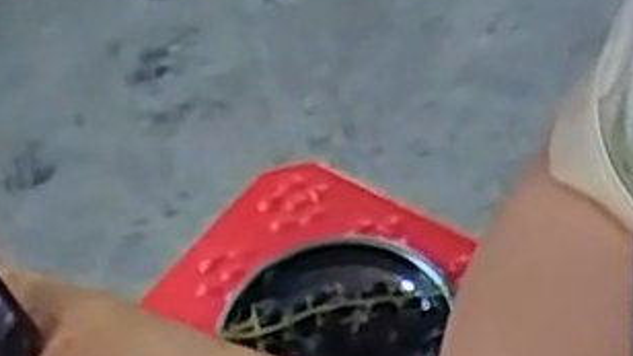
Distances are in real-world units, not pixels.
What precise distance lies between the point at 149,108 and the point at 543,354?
5.457 feet

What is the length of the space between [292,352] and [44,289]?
34.7cm

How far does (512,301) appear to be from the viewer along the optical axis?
1.261 ft

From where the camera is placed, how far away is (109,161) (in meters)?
1.937

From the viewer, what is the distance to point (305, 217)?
1146mm

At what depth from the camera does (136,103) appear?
200.2 cm

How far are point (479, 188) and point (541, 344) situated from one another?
4.656 feet

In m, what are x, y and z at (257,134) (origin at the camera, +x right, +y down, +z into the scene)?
(-0.084, -0.062, 1.921)

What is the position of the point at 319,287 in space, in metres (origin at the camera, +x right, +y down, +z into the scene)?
(0.003, 0.087, 1.049)

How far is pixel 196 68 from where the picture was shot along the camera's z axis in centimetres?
203.4

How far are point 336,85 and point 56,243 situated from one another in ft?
1.509

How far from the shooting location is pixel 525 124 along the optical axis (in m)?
1.846

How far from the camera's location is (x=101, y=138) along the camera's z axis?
1963mm

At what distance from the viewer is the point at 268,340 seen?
100.9 centimetres

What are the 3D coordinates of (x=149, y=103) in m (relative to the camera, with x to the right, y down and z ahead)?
(-0.249, -0.110, 1.997)

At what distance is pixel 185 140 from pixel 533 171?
5.038 ft

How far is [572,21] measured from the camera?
6.404 feet

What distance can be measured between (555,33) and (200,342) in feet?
4.479
